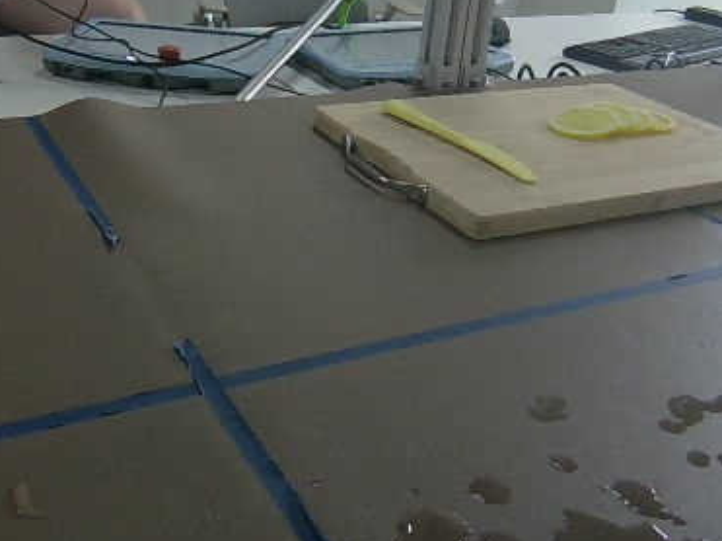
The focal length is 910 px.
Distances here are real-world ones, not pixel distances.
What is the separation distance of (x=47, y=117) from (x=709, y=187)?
1.664 feet

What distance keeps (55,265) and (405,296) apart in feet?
0.644

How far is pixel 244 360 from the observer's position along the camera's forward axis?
433mm

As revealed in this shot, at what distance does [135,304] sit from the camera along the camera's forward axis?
0.472m

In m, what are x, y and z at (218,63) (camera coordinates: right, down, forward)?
(-0.187, -0.273, 1.184)

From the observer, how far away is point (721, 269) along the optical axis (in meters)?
0.572

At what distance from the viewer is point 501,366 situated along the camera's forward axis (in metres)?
0.450

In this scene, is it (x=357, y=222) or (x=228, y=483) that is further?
(x=357, y=222)

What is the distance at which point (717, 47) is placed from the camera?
162.0cm

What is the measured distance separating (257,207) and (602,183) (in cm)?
24.4

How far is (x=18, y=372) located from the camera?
1.339ft

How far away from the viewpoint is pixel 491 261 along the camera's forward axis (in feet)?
1.819

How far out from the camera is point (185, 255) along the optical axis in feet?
1.720

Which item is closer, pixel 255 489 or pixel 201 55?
pixel 255 489

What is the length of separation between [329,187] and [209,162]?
3.71 inches

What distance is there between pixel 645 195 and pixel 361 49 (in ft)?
2.481

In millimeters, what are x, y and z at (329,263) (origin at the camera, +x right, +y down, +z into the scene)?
(-18, -4, 533)

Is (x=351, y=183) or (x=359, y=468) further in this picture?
(x=351, y=183)

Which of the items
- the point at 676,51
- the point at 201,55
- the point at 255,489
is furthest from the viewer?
the point at 676,51

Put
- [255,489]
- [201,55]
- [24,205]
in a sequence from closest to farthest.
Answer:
1. [255,489]
2. [24,205]
3. [201,55]

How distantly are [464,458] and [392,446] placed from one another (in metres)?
0.031

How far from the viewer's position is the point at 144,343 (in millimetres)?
439

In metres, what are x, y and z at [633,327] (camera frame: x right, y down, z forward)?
(0.147, 0.031, 0.496)
